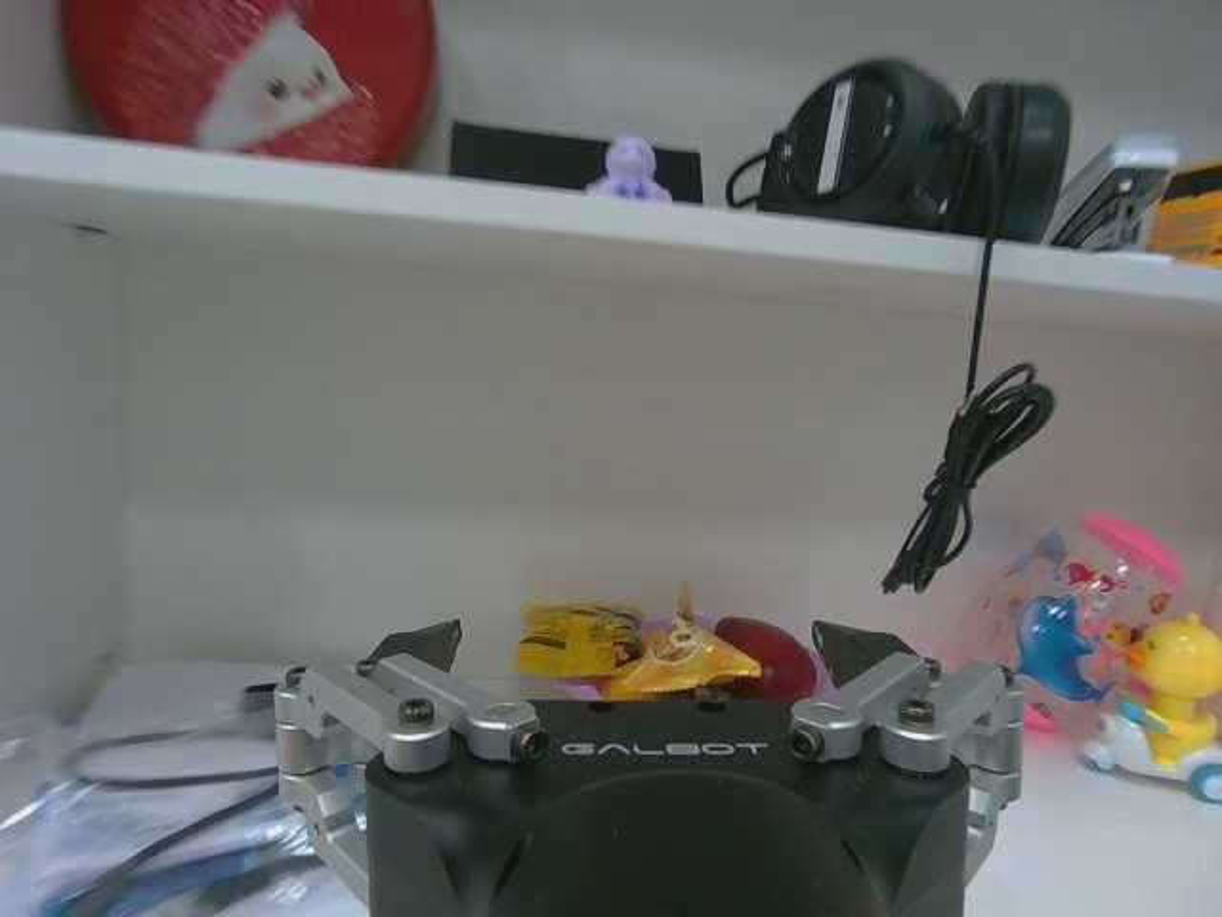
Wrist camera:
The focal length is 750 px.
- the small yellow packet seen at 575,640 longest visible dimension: 8 centimetres
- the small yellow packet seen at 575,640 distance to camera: 52 centimetres
